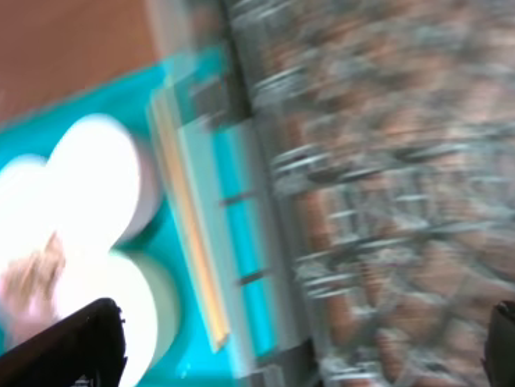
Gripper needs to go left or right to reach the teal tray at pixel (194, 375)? left
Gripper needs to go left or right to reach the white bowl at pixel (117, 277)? left
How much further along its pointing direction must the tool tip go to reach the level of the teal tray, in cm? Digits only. 21.9
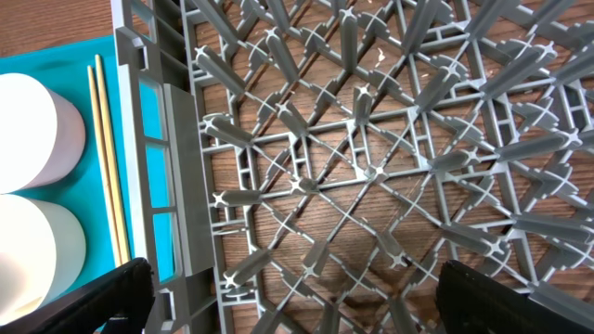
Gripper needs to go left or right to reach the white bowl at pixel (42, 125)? left
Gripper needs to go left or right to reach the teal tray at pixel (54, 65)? left
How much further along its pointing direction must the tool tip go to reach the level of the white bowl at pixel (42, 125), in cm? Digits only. 23.0
